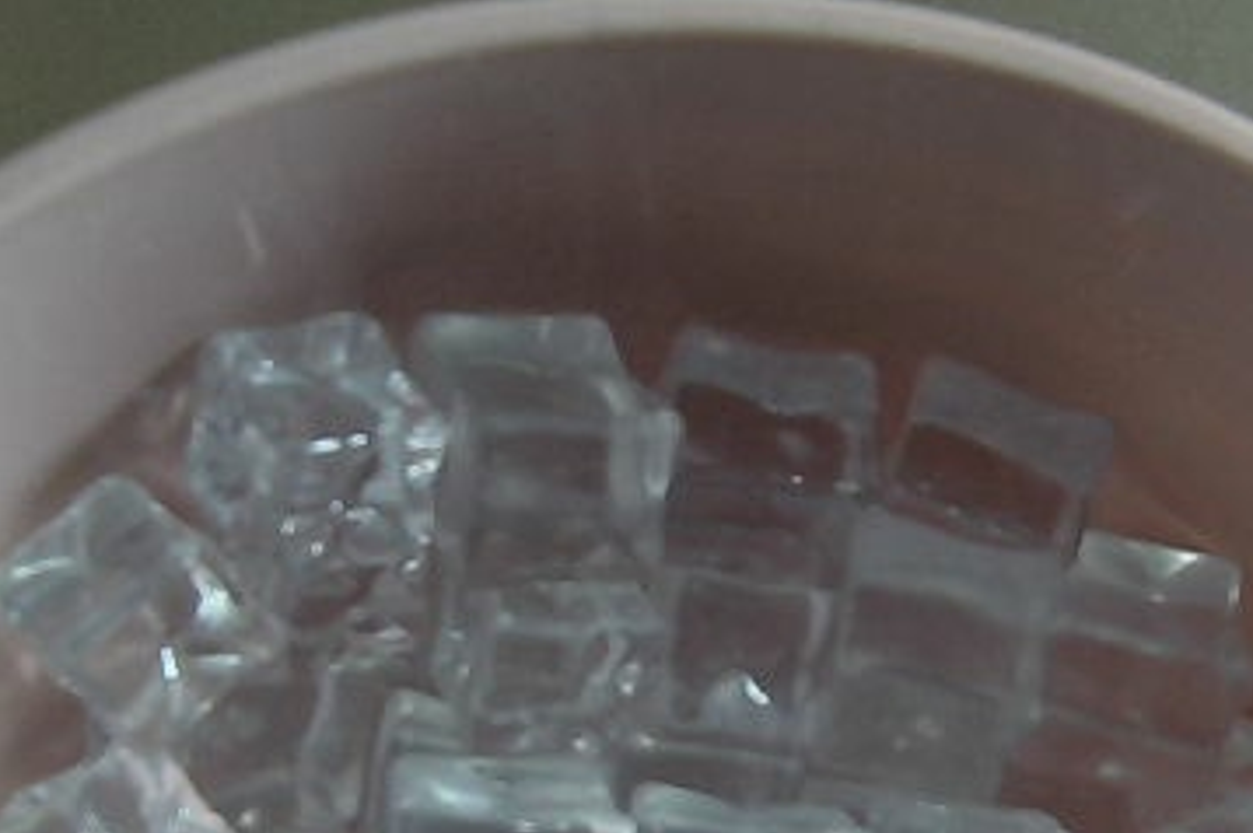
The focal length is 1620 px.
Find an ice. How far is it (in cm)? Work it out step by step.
Pixel: (127, 607)
Opposite edges: (47, 527), (215, 695)
Span in the image = sqrt((215 - 47)^2 + (695 - 527)^2) = 238 px
Physical span: about 2.2 cm
Depth = focal length * physical span / span in the image = 1620 * 2.2 / 238 = 15.0 cm
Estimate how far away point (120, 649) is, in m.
0.159
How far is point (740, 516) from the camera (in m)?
0.171
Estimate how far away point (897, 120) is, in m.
0.133
